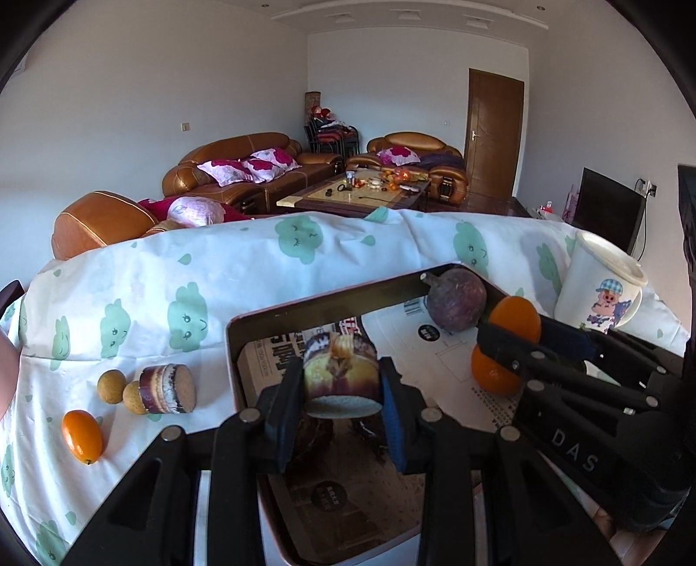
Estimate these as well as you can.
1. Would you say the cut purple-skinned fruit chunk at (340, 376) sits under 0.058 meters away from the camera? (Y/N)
N
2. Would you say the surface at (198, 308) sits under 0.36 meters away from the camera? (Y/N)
Y
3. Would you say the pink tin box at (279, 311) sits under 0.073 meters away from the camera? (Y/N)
N
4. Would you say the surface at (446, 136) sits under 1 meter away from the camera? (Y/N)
N
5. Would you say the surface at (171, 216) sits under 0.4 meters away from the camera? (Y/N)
N
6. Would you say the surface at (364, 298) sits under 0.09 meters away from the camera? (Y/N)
N
